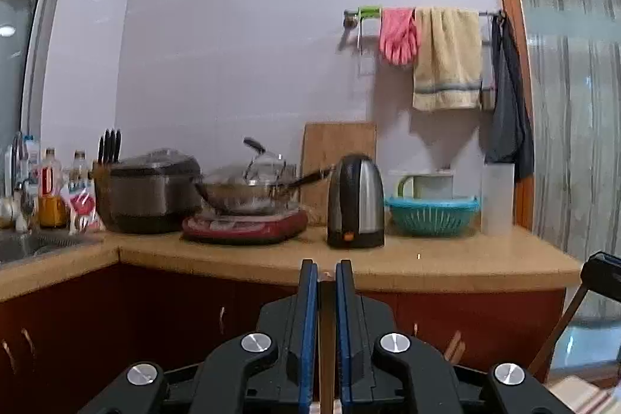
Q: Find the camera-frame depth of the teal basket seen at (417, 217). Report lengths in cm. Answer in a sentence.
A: Seen from the camera, the teal basket seen at (417, 217) lies at a depth of 98.0 centimetres.
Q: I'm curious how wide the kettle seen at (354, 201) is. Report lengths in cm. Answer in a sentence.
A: The real-world width of the kettle seen at (354, 201) is close to 13.9 centimetres.
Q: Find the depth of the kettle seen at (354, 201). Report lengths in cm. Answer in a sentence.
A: From the lens, the kettle seen at (354, 201) is about 86.3 centimetres away.
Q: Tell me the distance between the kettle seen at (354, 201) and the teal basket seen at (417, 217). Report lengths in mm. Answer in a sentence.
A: The straight-line distance between the kettle seen at (354, 201) and the teal basket seen at (417, 217) is 222 millimetres.
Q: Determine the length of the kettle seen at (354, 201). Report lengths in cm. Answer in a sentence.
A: The estimate for the length of the kettle seen at (354, 201) is 22.3 centimetres.
